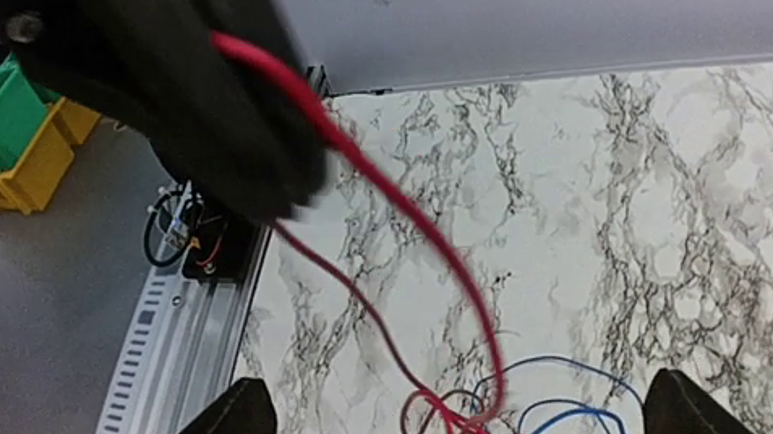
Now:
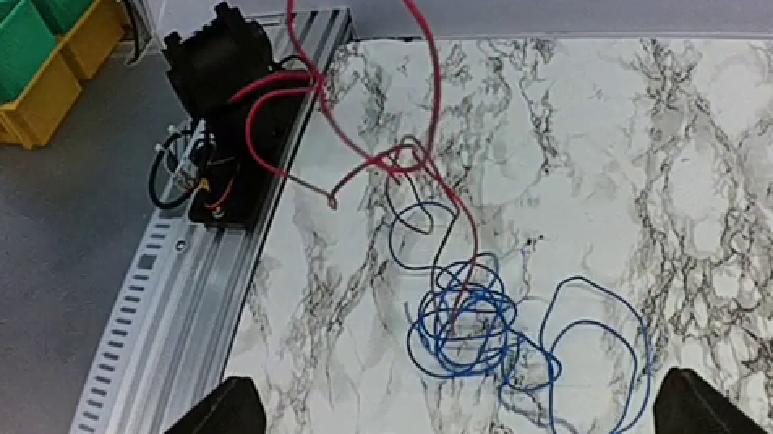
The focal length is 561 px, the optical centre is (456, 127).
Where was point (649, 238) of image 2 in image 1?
[611, 268]
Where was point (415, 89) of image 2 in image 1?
[387, 141]
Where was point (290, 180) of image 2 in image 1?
[275, 235]
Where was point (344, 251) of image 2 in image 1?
[327, 299]
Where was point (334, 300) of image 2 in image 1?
[320, 344]
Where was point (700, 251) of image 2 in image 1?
[662, 277]
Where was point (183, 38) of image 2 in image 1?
moved
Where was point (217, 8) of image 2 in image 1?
moved
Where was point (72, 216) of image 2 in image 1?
[73, 277]
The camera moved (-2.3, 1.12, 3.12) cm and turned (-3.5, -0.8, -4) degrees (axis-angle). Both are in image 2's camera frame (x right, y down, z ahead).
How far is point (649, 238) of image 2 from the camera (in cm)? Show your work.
Match in image 1: (611, 268)
Lens distortion: too large to triangulate
Estimated depth ≈ 40.4 cm
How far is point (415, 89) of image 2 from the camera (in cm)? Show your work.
Match in image 1: (387, 141)
Lens distortion: small
With the camera's turn undone = (387, 141) rotated by (3.5, 0.8, 4) degrees = (395, 102)
Shift in x = 395 - 415 = -20 px
Pixels from centre = 395 - 456 = -61 px
Depth = (focal length * move right - pixels from centre * move ahead) / shift = (561 * (-2.3) - (-61) * 3.12) / (-20) = (-1290.3 - (-190.32)) / (-20) = -1099.98 / (-20) = 55.0 cm
